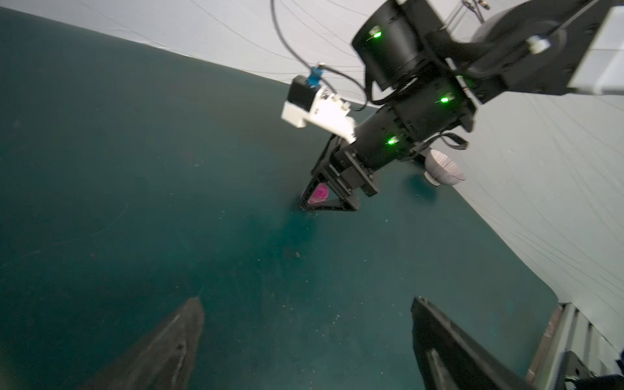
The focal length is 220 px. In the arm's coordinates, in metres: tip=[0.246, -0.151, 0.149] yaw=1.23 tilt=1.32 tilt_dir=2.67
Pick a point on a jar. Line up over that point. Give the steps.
Jar: at (319, 195)
Going straight down, the gripper lands at: (236, 373)
Gap right in the picture: about 0.066 m
Gap up in the picture: about 0.190 m
Picture right, in the arm's axes = (cos(yaw), sin(yaw)) = (cos(1.23), sin(1.23)) = (0.334, 0.942)
Picture up, in the arm's axes = (-sin(yaw), cos(yaw)) = (-0.942, 0.334)
Move = gap right * picture right + gap up * picture up = 0.066 * (0.334, 0.942) + 0.190 * (-0.942, 0.334) = (-0.157, 0.126) m
Target = tip + move = (0.246, -0.151) + (-0.157, 0.126) = (0.089, -0.025) m
Length of the move = sqrt((-0.157)^2 + 0.126^2) = 0.201 m
Already lined up (within 0.02 m)? 0.201 >= 0.02, so no
